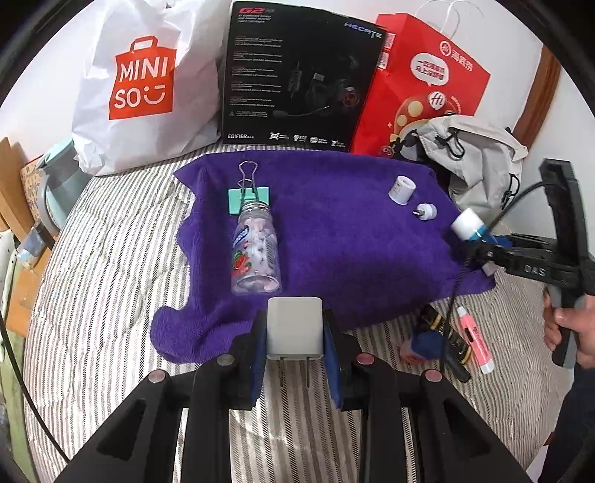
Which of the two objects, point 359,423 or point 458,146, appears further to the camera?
point 458,146

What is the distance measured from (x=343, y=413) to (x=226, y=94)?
383 mm

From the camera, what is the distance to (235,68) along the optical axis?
0.711 feet

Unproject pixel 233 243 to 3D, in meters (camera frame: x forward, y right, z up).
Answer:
(0.188, -0.051, 0.011)

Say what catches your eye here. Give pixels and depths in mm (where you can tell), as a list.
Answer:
- white charger (295, 327): 101 mm
- clear bottle (256, 249)

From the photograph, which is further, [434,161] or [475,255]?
[434,161]

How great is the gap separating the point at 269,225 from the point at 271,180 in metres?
0.10

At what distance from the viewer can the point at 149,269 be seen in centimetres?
18.2

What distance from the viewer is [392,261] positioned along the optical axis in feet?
0.74

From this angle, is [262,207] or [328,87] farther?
[328,87]

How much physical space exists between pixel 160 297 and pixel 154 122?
0.678 feet

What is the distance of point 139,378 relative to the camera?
0.13 metres

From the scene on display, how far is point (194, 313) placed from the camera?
0.414 feet

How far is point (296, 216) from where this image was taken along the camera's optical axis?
9.42 inches

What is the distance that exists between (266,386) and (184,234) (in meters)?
0.13

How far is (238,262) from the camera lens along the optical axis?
168 mm

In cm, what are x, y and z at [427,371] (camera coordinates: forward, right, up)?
(6.5, 4.9, -4.1)

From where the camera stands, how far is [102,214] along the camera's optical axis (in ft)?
0.68
